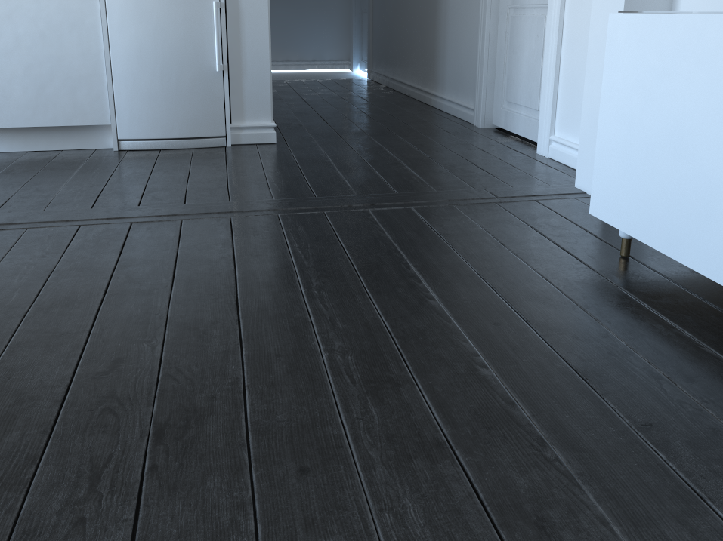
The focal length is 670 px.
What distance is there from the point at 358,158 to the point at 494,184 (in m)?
0.80

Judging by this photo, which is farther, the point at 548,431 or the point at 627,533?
the point at 548,431

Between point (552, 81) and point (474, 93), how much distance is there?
113 cm

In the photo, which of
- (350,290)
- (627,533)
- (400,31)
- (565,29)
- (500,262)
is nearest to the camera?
(627,533)

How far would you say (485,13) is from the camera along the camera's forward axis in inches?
157

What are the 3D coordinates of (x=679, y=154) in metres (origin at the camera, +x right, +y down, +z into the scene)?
(0.80, -0.29, 1.66)

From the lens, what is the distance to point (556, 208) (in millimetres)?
2567

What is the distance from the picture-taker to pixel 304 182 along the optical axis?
2909 mm

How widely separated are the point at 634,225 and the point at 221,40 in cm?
270

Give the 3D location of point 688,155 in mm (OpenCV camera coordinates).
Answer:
(804, -284, 1625)

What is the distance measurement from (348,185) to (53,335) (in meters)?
1.56

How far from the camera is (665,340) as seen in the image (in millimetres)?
1578

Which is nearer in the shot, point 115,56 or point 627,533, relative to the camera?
point 627,533

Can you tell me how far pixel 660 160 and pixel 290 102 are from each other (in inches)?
159

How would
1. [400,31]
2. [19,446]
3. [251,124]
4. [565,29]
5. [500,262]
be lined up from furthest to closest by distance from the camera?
[400,31], [251,124], [565,29], [500,262], [19,446]

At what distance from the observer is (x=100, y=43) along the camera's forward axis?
10.9 ft

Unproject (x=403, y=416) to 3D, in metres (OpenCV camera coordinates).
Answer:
(0.08, 0.27, 1.29)

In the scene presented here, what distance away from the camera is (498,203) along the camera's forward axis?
2634mm

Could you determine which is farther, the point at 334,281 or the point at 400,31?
the point at 400,31

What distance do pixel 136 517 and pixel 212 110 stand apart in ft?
9.23

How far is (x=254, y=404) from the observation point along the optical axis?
4.34ft

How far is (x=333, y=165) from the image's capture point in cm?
323

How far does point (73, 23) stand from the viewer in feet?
10.7
